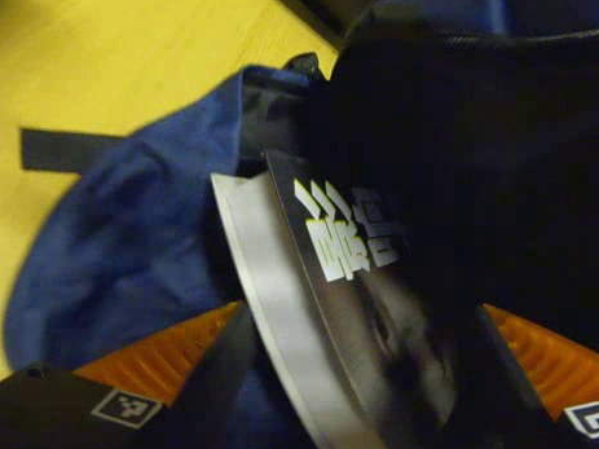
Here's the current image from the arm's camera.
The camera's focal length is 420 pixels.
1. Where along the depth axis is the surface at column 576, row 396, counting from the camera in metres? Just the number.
0.076
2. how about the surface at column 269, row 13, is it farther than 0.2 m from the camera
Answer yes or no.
Yes.
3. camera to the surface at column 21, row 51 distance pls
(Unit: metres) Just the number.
0.181
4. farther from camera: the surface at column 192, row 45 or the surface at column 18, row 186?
surface at column 192, row 45
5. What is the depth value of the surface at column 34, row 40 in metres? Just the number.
0.188
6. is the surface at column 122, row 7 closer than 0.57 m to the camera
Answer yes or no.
Yes.
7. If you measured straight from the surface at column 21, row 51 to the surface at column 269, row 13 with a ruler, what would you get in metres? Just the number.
0.271
